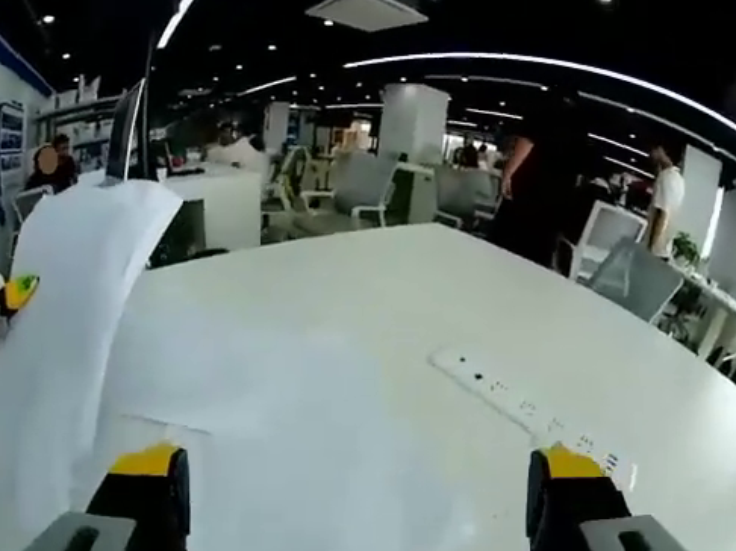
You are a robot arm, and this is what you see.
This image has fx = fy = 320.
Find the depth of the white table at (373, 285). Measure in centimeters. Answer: roughly 54.9 centimeters
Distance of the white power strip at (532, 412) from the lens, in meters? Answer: roughly 0.299 meters
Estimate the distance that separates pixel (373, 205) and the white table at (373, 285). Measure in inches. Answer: roughly 69.1 inches
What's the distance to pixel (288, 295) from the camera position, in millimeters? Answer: roughly 477 millimeters
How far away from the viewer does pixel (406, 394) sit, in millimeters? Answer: roughly 314 millimeters
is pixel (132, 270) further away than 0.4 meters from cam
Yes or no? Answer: no
